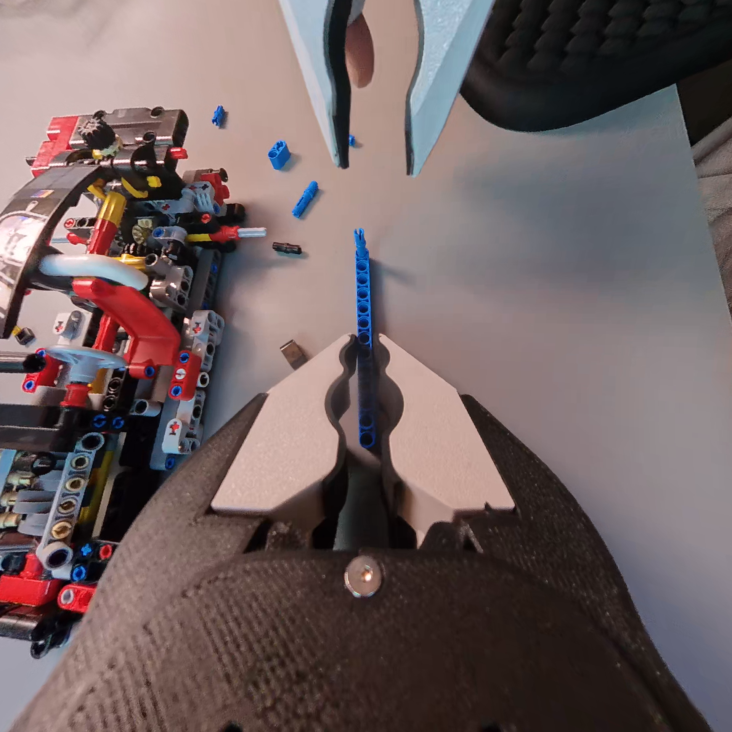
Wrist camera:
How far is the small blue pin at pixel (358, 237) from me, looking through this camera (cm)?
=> 15.2
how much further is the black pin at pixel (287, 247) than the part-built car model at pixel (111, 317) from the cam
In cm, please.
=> 3.6
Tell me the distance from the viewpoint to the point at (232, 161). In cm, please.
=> 20.3
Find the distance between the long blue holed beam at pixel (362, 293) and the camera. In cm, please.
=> 16.0
